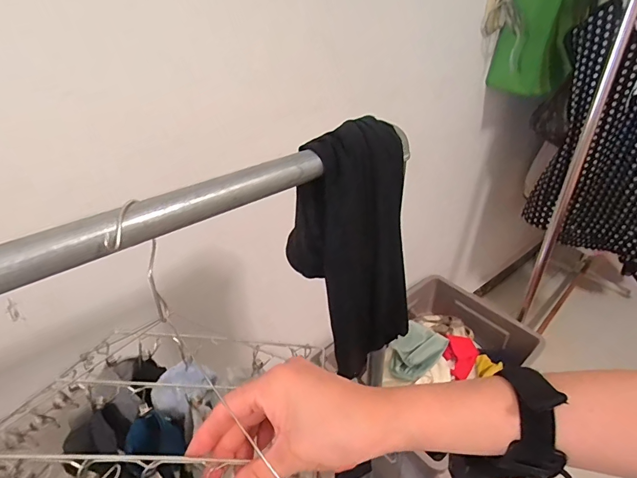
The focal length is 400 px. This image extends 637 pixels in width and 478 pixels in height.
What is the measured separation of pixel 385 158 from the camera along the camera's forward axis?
0.362 m

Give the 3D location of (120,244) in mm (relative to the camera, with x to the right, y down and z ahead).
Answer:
(-113, 3, 244)

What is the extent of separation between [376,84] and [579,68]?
0.586 m

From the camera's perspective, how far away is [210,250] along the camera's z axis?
72.9 cm

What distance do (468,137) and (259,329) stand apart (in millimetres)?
804

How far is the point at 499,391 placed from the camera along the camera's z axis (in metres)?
0.250

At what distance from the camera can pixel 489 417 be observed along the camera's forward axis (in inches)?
9.57

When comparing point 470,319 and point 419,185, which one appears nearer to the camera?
point 470,319

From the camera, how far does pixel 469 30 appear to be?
0.958m

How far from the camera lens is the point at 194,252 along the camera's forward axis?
2.350ft

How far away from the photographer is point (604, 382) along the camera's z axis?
24.3 centimetres

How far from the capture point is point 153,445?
38.6 cm

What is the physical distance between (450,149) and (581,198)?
392 mm

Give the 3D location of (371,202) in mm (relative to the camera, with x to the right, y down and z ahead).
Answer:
(48, -33, 361)

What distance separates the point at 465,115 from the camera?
111.3 centimetres

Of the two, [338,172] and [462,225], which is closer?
[338,172]

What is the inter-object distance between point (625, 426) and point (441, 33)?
3.542 ft

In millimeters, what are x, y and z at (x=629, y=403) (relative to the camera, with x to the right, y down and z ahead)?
(188, 100, 228)

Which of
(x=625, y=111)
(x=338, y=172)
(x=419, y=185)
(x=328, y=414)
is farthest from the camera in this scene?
(x=419, y=185)

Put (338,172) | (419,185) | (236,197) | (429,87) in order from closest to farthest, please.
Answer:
(236,197) < (338,172) < (429,87) < (419,185)

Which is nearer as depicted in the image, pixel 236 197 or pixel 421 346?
pixel 236 197

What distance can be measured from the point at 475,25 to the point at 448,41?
0.112 meters

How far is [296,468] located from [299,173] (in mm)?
203
